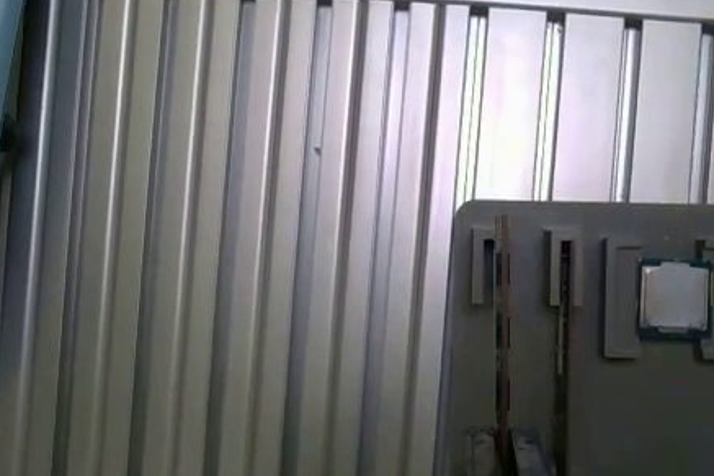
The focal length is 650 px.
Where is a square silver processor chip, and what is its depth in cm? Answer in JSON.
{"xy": [673, 288], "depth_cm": 30.5}
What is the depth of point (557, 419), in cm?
31.7
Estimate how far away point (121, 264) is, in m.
0.33
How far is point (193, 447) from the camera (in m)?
0.33
